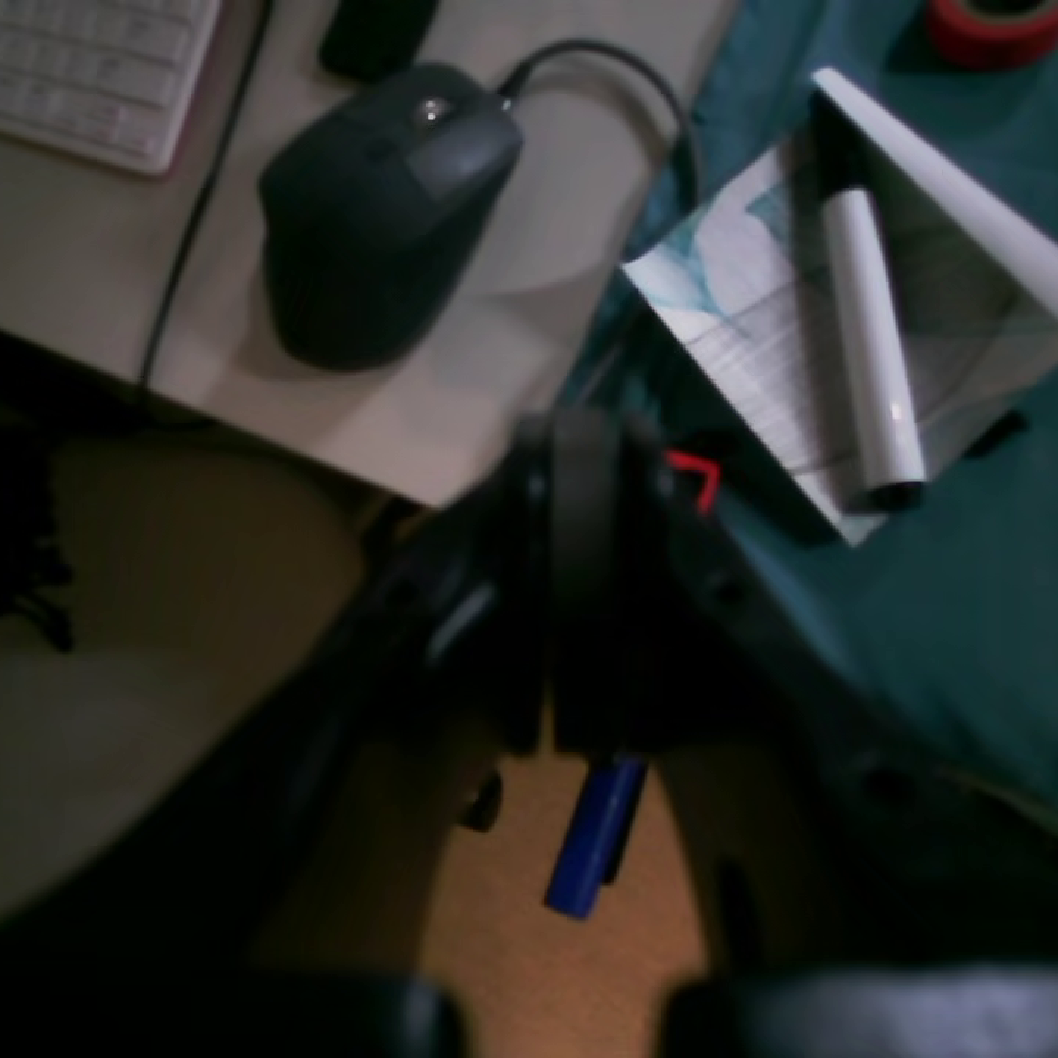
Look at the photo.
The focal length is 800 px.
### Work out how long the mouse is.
0.117 meters

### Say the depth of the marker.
0.244 meters

